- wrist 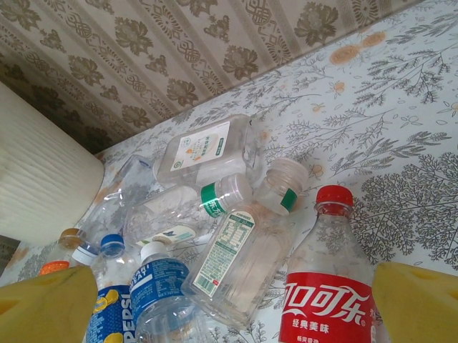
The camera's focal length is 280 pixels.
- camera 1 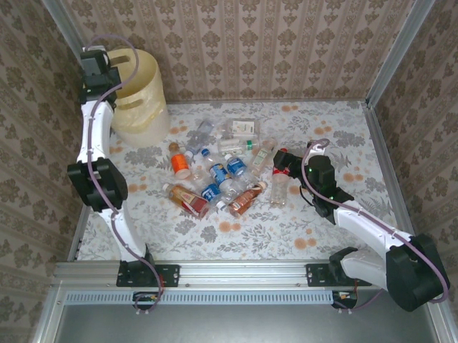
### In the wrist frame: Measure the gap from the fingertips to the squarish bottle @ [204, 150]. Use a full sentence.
The straight-line distance between the gripper tips and the squarish bottle @ [204, 150] is 28 cm.

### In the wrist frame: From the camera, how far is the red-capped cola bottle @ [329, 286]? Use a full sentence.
Along the camera's viewing axis, the red-capped cola bottle @ [329, 286] is 18 cm out.

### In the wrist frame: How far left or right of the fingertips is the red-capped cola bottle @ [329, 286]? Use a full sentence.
With respect to the gripper tips, the lateral displacement of the red-capped cola bottle @ [329, 286] is 6 cm right.

